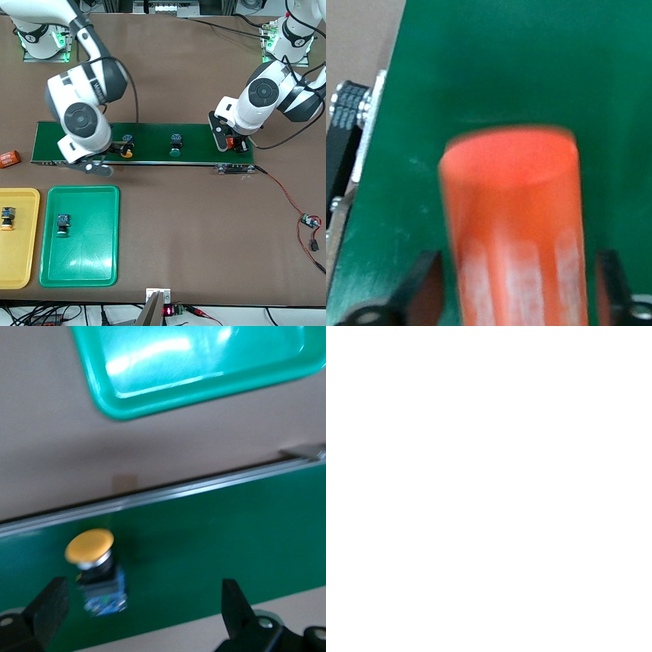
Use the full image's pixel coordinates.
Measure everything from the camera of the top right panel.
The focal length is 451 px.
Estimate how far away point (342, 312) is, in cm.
18.6
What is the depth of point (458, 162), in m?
0.138
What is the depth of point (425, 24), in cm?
17.1
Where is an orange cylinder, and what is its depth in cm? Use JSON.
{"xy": [512, 226], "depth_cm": 12.8}
